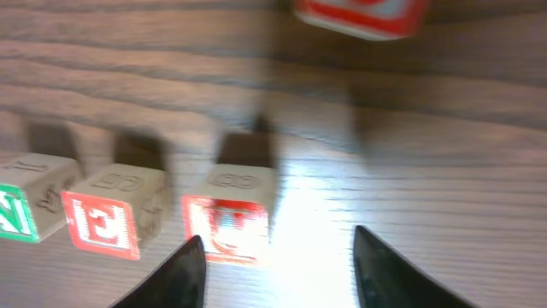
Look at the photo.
How should I move, left or right, to get my gripper in line with the red-framed cube near <228, 204>? Tell me briefly.
Left, I think.
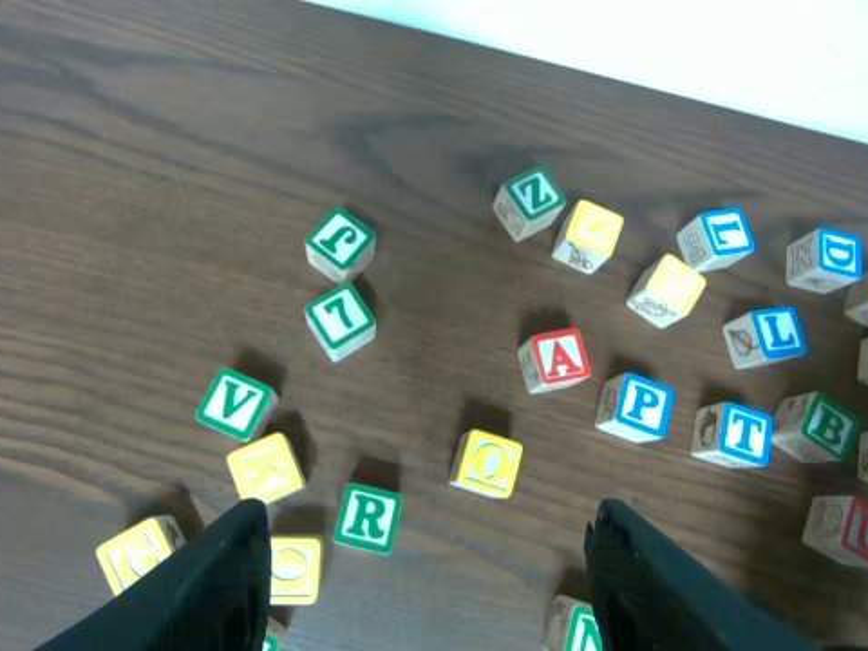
How should I move, left or right, to get my gripper in line with the yellow block near <263, 463>? Tell me briefly.
Left, I think.
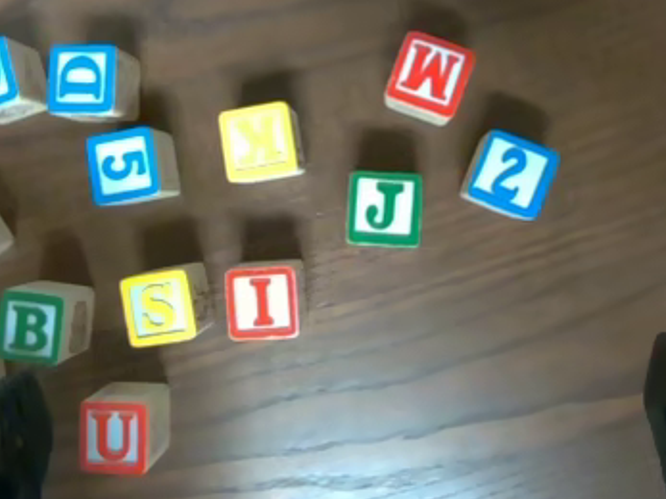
How should I move, left or right, to get my gripper in line with the yellow-edged block near <166, 296>? Tell me briefly.
Left, I think.
